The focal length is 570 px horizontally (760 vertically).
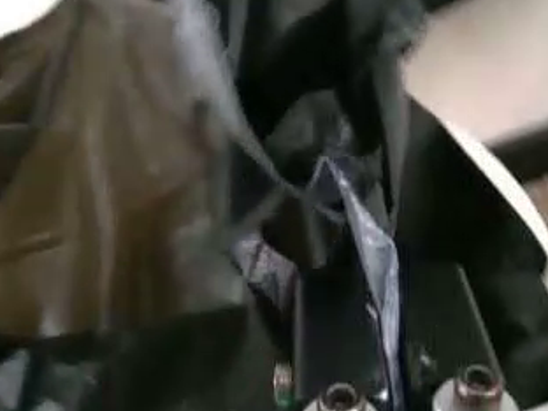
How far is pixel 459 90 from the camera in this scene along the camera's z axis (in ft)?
1.718

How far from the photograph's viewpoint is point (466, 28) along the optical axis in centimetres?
49.2

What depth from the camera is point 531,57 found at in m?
0.499

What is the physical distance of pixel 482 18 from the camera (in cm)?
48.5
